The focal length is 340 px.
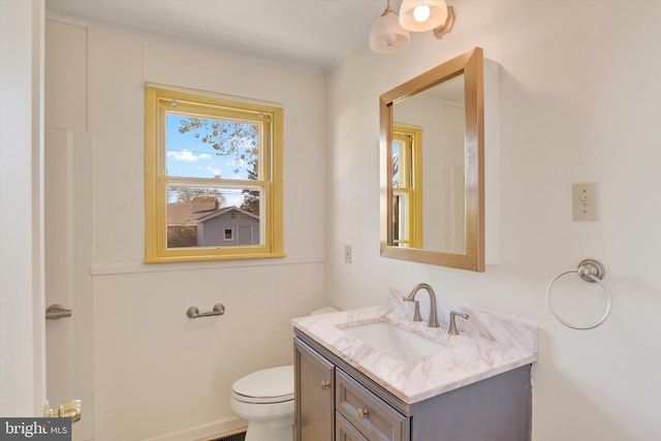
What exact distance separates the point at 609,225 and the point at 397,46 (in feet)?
3.30

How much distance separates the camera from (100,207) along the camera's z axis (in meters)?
1.87

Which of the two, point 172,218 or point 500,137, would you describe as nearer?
point 500,137

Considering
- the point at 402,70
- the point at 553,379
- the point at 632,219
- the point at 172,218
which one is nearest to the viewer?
the point at 632,219

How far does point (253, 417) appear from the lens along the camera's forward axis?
1.71m

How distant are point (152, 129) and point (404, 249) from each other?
1581mm

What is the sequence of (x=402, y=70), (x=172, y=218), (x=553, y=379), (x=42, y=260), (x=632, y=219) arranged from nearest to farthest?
1. (x=42, y=260)
2. (x=632, y=219)
3. (x=553, y=379)
4. (x=402, y=70)
5. (x=172, y=218)

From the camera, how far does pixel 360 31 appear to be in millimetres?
1912

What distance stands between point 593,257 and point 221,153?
6.61 ft

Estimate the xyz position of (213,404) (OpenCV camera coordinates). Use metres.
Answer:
(-0.73, 1.15, 2.15)

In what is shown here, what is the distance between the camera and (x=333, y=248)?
240 centimetres

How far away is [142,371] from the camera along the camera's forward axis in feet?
6.47

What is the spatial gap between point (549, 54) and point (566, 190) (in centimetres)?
46

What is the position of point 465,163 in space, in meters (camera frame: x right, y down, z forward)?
(0.52, -0.22, 1.32)

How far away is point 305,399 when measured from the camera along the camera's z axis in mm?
1548

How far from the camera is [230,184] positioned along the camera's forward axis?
7.41 feet

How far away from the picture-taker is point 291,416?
69.3 inches

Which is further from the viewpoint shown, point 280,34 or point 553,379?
point 280,34

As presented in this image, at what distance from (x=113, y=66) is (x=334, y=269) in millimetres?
1773

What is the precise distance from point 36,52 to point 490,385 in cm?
147

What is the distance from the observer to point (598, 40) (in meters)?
1.03

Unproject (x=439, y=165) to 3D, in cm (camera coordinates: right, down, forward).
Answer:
(47, -24, 149)
